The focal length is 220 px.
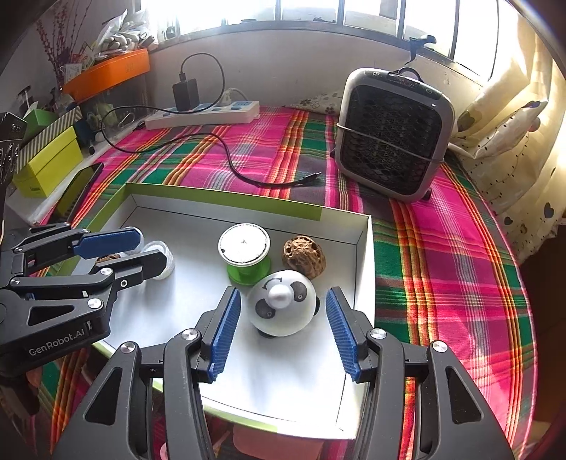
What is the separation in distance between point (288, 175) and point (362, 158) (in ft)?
0.280

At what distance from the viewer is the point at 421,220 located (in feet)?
0.663

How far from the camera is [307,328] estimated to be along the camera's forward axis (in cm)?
13.3

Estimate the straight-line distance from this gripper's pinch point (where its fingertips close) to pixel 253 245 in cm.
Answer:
3.7

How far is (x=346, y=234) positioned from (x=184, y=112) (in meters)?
0.405

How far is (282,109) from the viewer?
1.349 feet

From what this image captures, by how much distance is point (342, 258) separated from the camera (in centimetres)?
16.8

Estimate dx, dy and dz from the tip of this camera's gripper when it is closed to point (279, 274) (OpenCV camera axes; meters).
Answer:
(-0.002, -0.013, 0.006)

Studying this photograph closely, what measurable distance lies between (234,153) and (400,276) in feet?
0.819

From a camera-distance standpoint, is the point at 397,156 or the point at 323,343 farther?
the point at 397,156

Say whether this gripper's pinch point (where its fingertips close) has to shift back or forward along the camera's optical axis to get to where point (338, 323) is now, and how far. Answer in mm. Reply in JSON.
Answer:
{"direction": "back", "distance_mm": 37}

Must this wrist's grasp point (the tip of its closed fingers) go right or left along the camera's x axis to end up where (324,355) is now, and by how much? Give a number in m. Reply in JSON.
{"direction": "right", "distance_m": 0.026}

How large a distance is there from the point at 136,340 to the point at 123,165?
0.297 metres

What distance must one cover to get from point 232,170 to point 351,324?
8.58 inches

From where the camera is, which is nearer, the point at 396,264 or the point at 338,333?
the point at 338,333

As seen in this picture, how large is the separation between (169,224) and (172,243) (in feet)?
0.079

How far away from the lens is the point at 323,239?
17.9 centimetres

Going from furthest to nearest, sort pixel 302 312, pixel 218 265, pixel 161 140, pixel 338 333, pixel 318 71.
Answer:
pixel 318 71 → pixel 161 140 → pixel 218 265 → pixel 302 312 → pixel 338 333

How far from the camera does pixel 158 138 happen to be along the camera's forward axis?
338 millimetres

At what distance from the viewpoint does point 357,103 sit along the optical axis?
173mm

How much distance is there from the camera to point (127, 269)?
0.341ft

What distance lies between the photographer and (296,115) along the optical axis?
1.275 ft

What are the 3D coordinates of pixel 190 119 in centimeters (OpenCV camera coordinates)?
(-17.8, -23.2, 35.5)

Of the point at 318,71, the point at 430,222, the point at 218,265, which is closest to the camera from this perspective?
the point at 218,265

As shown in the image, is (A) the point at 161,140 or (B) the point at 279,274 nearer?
(B) the point at 279,274

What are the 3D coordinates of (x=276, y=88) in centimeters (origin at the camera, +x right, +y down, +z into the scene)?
(-1.3, -34.9, 42.6)

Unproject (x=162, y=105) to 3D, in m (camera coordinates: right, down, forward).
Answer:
(-0.356, -0.393, 0.490)
